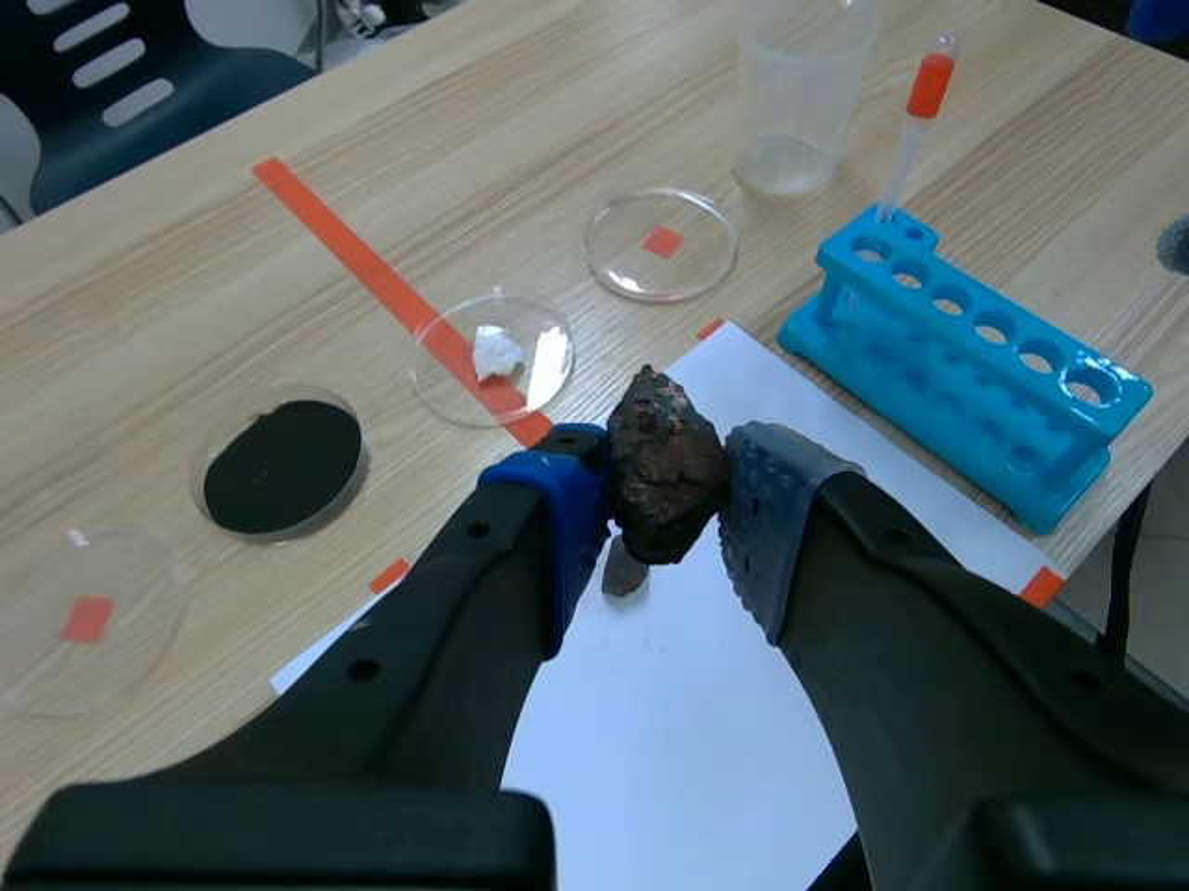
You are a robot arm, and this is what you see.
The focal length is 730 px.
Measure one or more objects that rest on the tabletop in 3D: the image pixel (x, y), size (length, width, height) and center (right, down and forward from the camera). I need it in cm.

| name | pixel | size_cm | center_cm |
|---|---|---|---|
| blue test tube rack | [1028, 411] | [15.3, 8.2, 7.3] | [17.7, -4.2, 34.4] |

